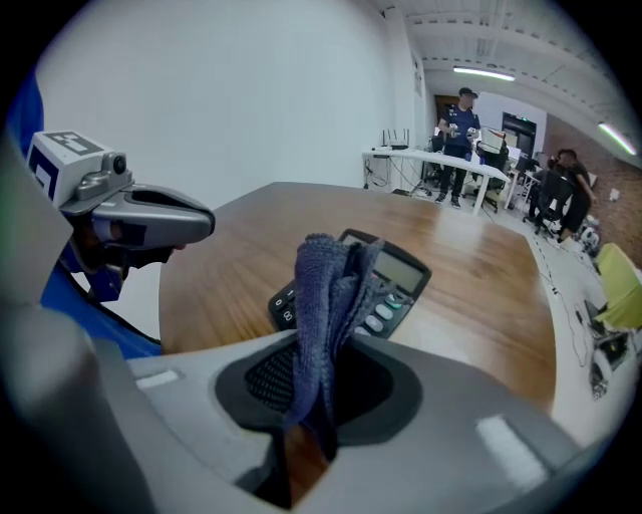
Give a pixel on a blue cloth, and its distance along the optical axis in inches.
column 327, row 300, 2.9 in
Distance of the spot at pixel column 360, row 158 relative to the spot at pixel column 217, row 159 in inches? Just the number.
47.2
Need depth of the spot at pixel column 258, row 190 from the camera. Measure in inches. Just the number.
26.3
